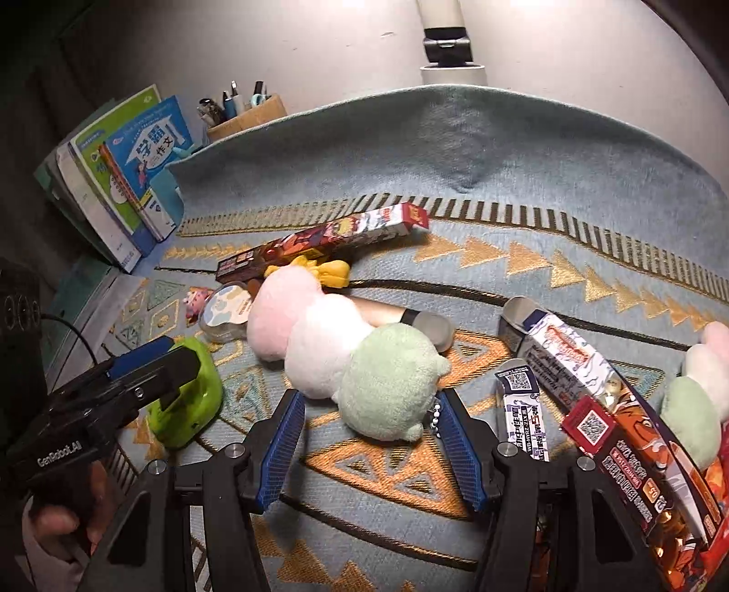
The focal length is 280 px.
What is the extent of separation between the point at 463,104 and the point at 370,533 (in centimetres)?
24.2

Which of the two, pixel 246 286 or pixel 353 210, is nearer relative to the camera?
pixel 246 286

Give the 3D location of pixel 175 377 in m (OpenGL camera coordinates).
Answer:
(-0.098, -0.027, -0.117)

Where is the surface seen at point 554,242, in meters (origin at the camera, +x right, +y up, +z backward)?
(0.115, 0.050, -0.141)

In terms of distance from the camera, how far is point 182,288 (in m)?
0.245

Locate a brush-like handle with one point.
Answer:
(401, 319)

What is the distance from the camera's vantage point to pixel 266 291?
145 mm

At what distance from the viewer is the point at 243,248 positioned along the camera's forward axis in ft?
0.822

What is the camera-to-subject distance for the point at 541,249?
0.140 metres

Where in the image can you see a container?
(675, 478)

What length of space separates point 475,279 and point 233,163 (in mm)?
259

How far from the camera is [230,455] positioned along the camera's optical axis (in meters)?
0.072

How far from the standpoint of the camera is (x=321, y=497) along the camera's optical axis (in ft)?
0.366

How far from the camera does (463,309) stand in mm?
141

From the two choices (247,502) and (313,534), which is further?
(313,534)

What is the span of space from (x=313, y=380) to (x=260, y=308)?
0.166 feet

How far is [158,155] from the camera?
0.286 meters

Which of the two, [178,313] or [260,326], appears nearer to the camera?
[260,326]

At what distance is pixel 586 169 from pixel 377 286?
7.17 inches
